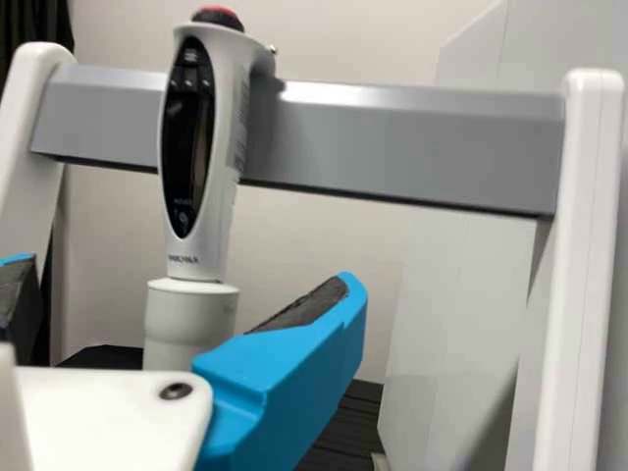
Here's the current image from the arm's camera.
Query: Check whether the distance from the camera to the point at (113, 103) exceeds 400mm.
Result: No
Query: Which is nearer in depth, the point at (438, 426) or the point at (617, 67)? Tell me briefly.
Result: The point at (617, 67).
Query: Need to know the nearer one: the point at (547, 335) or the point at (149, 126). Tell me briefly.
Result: The point at (547, 335) is nearer.
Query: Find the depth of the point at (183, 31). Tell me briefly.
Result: It's about 167mm away.
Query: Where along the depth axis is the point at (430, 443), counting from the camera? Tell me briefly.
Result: It's about 352mm away.
